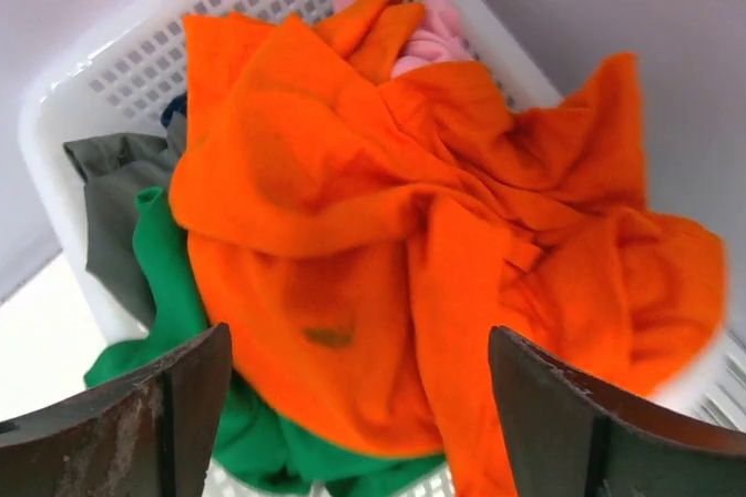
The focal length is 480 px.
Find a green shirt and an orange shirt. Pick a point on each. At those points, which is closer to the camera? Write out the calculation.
Green shirt: at (162, 266), depth ≈ 24.1 cm
Orange shirt: at (401, 222), depth ≈ 21.0 cm
Depths: 21.0 < 24.1
Closer to the camera: orange shirt
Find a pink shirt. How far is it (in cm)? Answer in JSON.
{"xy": [433, 40], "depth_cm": 25.2}
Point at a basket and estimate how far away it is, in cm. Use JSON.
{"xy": [91, 77], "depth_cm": 29.8}
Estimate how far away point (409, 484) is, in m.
0.239
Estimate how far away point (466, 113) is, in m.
0.237
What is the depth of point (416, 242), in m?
0.214
